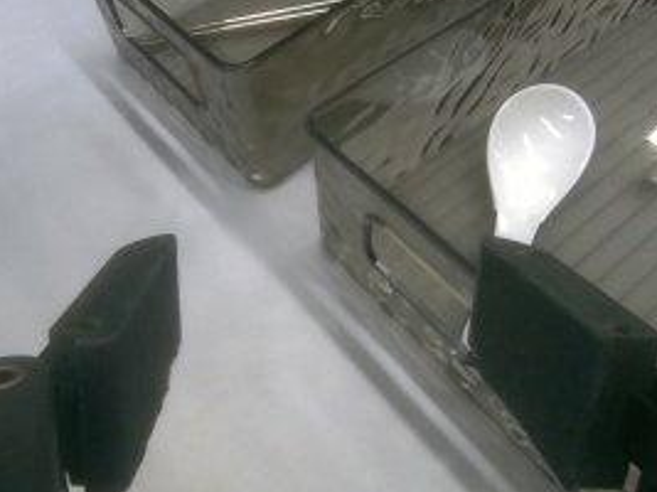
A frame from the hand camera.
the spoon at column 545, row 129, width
Around 4.0 cm
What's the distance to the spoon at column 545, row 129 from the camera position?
Around 23.1 cm
